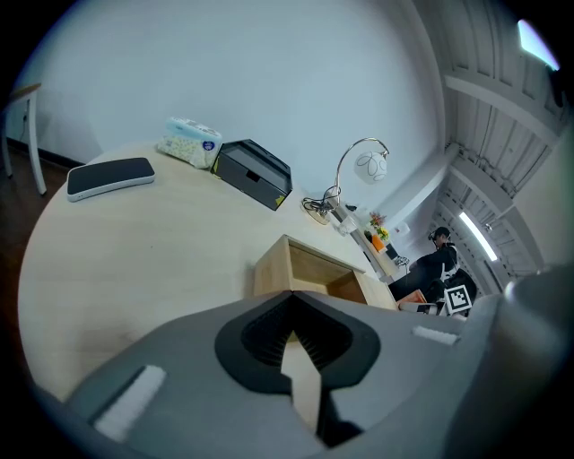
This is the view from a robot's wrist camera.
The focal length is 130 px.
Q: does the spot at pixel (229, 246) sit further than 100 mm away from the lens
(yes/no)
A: Yes.
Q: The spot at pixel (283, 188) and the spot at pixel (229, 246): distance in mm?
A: 238 mm.
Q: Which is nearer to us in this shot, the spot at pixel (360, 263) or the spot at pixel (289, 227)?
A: The spot at pixel (289, 227).
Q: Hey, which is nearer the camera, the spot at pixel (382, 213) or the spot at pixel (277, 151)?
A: The spot at pixel (277, 151).
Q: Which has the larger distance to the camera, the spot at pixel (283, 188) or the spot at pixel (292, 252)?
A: The spot at pixel (283, 188).
